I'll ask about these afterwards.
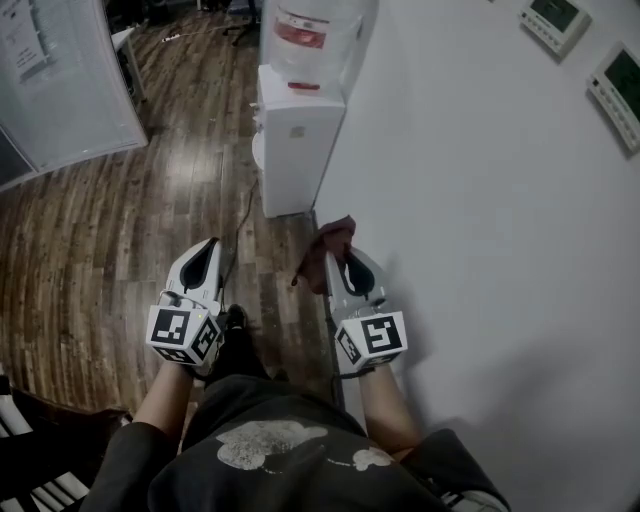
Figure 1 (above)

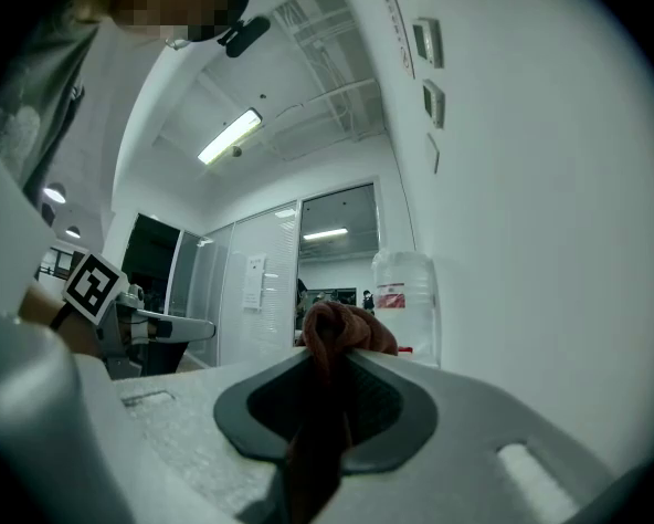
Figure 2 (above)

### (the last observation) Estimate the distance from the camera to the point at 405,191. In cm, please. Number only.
121

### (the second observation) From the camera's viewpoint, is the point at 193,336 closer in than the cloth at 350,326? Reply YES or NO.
NO

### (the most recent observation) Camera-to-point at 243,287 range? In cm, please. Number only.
205

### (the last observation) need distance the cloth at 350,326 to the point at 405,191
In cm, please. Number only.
141

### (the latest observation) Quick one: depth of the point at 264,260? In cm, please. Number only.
200

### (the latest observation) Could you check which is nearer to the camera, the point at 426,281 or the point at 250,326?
point at 426,281

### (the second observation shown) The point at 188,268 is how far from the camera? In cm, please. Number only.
276

